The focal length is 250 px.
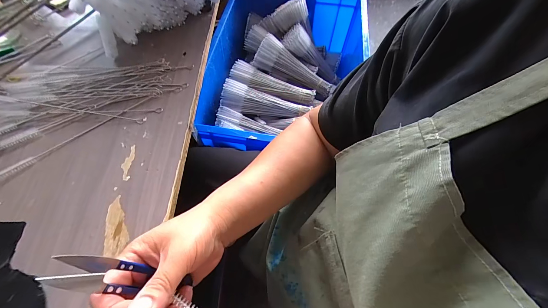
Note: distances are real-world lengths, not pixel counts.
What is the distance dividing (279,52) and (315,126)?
46.7 cm

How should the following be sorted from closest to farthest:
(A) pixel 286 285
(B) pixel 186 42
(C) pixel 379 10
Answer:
(A) pixel 286 285, (B) pixel 186 42, (C) pixel 379 10

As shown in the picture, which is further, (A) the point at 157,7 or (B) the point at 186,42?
(B) the point at 186,42

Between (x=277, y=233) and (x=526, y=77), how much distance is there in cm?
34.4

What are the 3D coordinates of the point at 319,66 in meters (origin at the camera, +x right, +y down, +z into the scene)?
(0.149, -0.288, 0.828)

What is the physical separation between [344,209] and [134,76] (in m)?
0.391

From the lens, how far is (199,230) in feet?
0.759

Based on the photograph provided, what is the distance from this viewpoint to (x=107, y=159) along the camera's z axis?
0.354m

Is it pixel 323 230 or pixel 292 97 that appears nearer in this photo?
pixel 323 230

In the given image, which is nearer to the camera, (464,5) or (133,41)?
(464,5)

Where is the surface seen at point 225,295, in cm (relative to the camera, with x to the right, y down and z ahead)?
(-15.9, 45.9, 82.1)

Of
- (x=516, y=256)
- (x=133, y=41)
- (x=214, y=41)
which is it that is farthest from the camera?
(x=214, y=41)

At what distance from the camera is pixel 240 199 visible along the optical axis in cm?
27.2

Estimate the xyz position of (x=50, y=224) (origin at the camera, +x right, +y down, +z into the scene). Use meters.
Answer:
(-0.276, 0.087, 0.311)

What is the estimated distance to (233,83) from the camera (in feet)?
2.187

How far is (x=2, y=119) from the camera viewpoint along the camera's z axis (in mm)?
365

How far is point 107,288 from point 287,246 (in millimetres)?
224

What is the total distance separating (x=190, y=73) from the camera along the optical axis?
0.428 meters

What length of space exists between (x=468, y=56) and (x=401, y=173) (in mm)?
92

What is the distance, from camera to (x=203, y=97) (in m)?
0.639

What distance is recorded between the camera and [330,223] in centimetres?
29.7

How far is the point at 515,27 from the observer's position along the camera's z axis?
15.4 cm

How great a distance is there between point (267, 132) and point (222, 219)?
0.417 m
